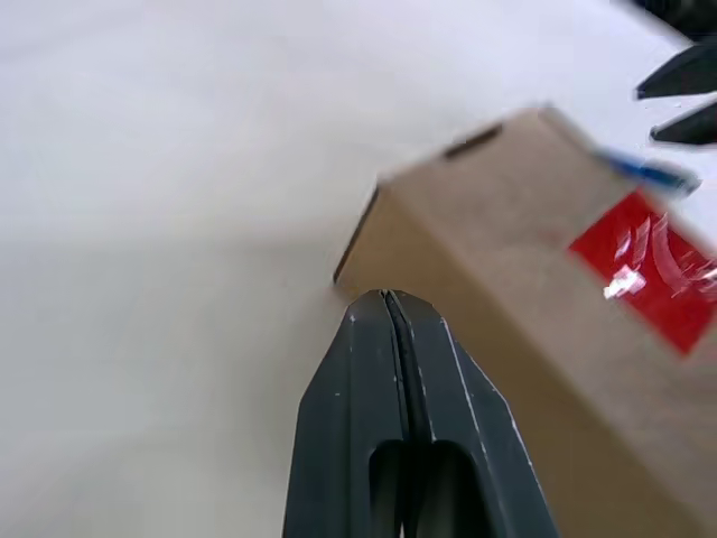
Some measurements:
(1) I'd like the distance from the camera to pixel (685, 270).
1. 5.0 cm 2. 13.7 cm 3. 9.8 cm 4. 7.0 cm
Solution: 2. 13.7 cm
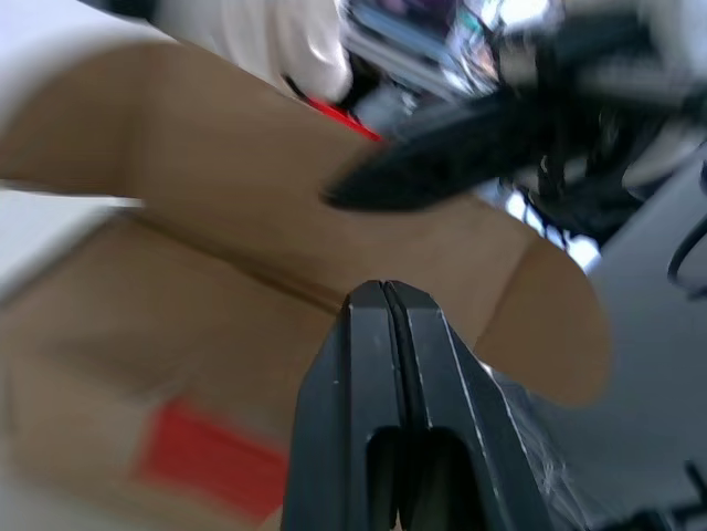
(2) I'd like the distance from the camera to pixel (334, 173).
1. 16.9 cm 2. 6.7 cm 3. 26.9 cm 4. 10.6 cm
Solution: 1. 16.9 cm
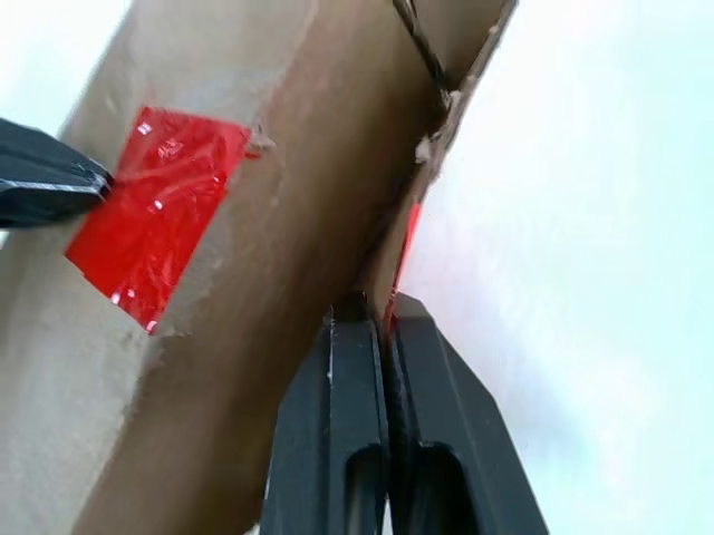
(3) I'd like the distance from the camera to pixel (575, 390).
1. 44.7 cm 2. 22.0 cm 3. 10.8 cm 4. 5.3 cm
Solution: 3. 10.8 cm
